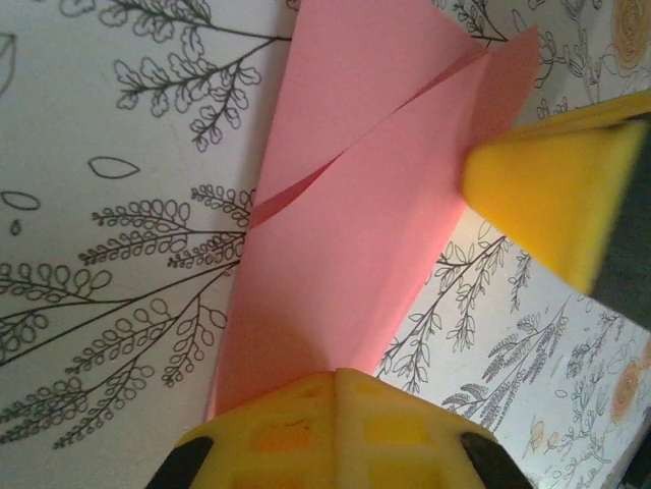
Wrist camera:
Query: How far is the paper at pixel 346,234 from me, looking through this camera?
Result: 8.9 cm.
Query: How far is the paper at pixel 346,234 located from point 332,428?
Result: Just about 4.0 cm.
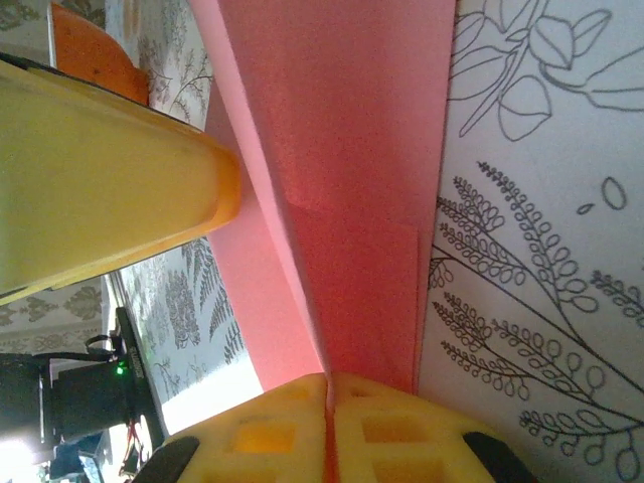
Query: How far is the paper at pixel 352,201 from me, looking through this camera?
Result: 9.0 cm.
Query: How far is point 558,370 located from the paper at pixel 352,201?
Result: Just about 5.1 cm.
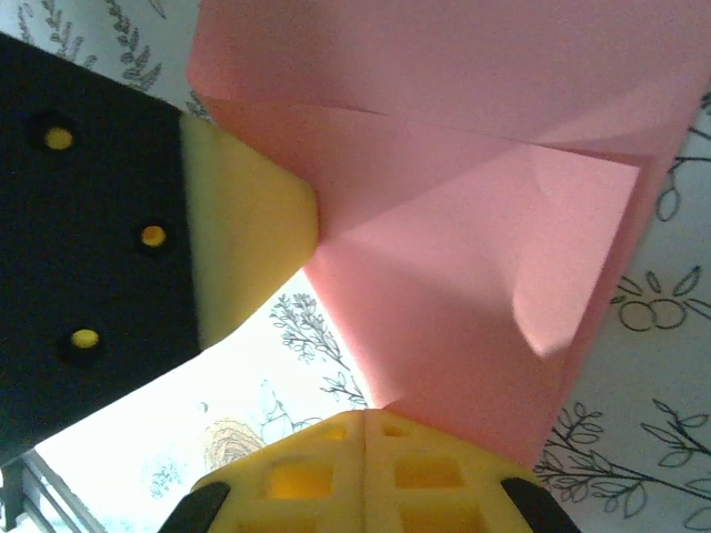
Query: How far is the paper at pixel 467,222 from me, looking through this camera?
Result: 8.0 cm.
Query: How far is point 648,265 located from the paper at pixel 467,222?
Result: Just about 2.9 cm.
